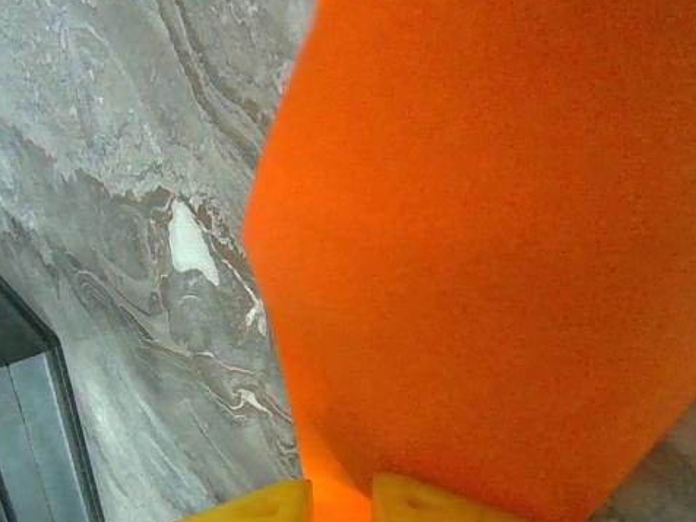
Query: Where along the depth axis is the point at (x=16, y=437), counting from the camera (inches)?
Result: 10.0 in
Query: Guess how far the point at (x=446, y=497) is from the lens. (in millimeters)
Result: 79 mm
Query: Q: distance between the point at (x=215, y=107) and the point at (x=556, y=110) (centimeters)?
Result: 6.8 cm
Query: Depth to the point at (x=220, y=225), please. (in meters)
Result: 0.114 m
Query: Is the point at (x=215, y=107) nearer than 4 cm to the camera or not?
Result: No
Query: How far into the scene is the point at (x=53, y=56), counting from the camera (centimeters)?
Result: 16.1 cm
